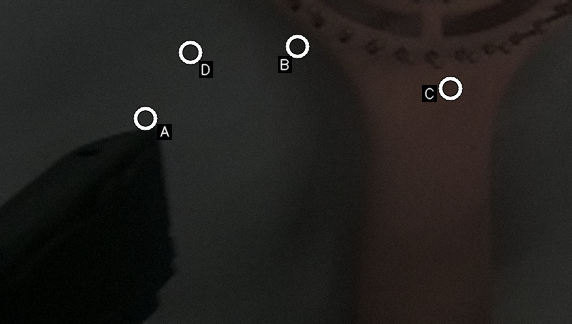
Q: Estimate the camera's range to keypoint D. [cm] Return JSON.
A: {"answer_cm": 13}
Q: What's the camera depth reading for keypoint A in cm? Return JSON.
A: {"answer_cm": 13}
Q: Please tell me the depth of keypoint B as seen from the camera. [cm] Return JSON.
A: {"answer_cm": 13}
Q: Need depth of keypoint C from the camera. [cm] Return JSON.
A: {"answer_cm": 11}
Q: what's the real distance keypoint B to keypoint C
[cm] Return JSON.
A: {"answer_cm": 3}
